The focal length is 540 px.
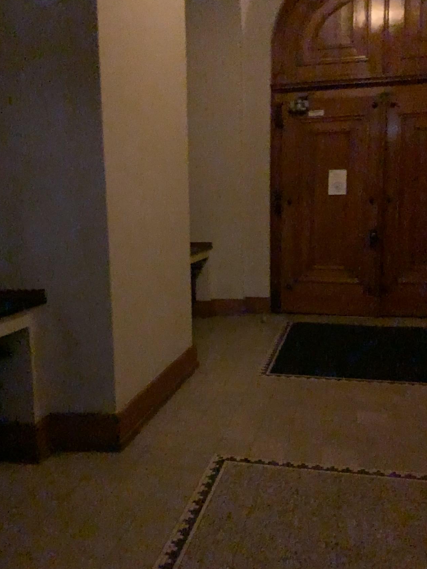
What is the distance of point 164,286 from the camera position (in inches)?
154

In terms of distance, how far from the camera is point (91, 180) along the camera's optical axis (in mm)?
2972

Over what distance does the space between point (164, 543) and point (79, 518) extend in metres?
0.45

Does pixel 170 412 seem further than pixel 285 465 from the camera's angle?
Yes

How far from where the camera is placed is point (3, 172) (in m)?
3.02

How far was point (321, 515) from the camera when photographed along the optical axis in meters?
2.43

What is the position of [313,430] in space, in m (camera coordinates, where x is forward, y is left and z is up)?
(3.36, -0.63, -0.91)

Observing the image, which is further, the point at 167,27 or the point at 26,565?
the point at 167,27

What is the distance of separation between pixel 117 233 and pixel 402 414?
2.18 m

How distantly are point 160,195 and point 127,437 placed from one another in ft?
5.38

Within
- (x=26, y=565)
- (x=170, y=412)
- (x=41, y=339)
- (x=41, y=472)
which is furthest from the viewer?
(x=170, y=412)

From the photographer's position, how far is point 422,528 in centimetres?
233

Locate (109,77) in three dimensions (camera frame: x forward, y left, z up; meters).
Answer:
(2.95, 0.57, 1.14)

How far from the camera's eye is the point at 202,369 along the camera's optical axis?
15.1 ft

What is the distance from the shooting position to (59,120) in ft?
9.65

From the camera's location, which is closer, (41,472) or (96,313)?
(41,472)

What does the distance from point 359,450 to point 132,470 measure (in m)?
1.28

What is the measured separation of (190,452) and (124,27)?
251 centimetres

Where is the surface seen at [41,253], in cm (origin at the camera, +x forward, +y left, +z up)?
(306, 98, 18)

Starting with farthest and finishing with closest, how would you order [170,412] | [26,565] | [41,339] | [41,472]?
[170,412], [41,339], [41,472], [26,565]

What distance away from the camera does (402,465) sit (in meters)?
2.87

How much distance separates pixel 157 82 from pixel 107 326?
1.73 metres

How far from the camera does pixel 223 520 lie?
7.88 ft
